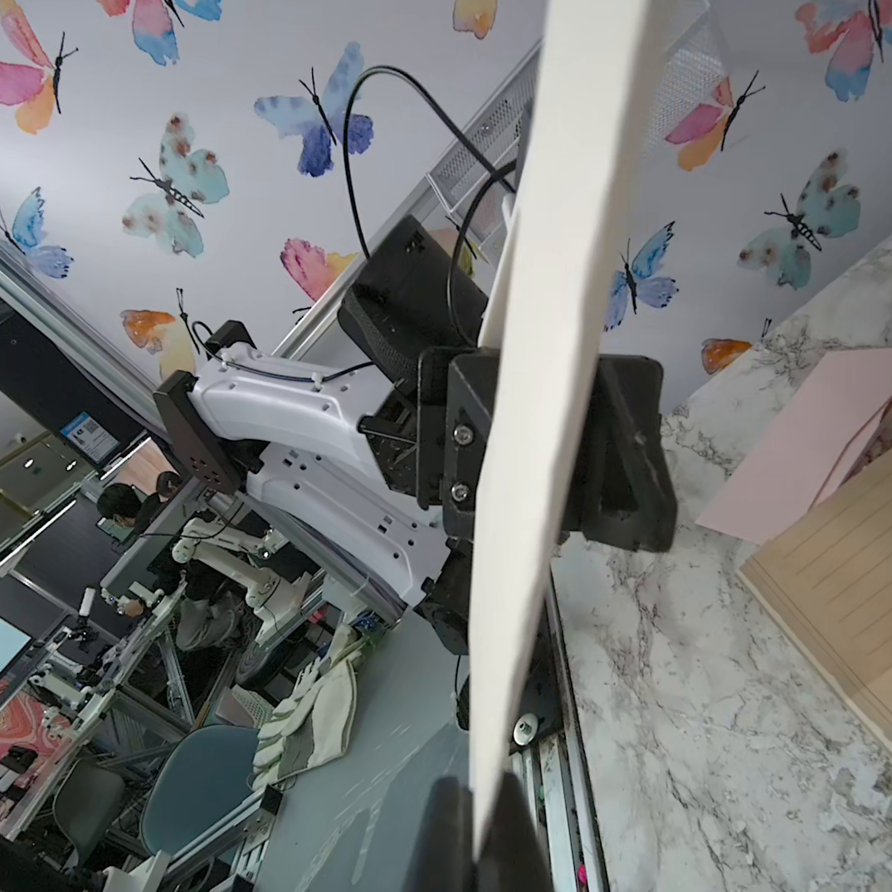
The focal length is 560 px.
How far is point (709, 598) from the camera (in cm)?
48.6
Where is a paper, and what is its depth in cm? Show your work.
Position in the image: (801, 461)
Endpoints: (741, 537), (888, 349)
Size in pixels = sqrt((888 - 741)^2 + (537 - 349)^2) = 239 px
Physical size ≈ 21.9 cm
Distance = focal length * physical size / size in pixels = 560 * 21.9 / 239 = 51.3 cm
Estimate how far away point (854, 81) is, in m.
0.629
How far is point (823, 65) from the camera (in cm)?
62.5
